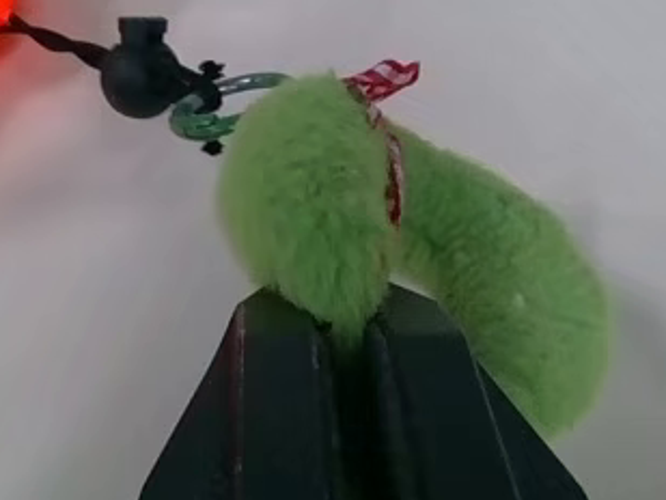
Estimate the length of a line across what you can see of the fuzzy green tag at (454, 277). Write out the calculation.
True size ~ 5.7 cm
Edge pixels: (227, 143), (606, 366)
Size in the image = sqrt((606 - 227)**2 + (366 - 143)**2) = 440 px
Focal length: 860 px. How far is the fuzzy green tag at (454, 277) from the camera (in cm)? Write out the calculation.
Distance from the camera = focal length * true size / size in the image = 860 * 5.7 / 440 = 11.1 cm
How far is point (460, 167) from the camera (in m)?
0.110
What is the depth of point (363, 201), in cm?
8.9
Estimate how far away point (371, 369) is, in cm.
7.6
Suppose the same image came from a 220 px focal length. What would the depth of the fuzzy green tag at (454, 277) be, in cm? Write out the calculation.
Distance from the camera = focal length * true size / size in the image = 220 * 5.7 / 440 = 2.9 cm
